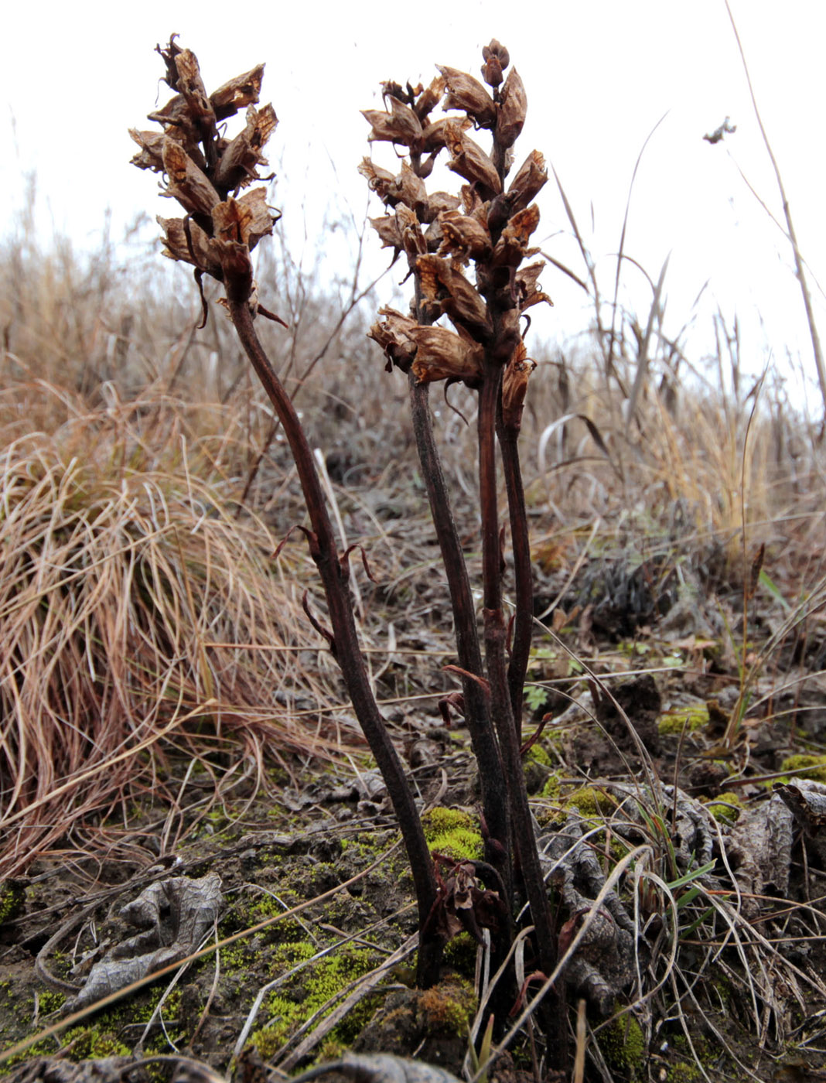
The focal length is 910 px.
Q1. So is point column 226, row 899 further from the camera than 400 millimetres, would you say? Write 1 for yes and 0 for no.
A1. 0

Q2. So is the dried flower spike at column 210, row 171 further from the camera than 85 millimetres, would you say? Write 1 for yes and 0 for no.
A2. 1

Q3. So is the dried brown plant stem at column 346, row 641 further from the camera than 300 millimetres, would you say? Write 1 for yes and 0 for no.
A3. 0

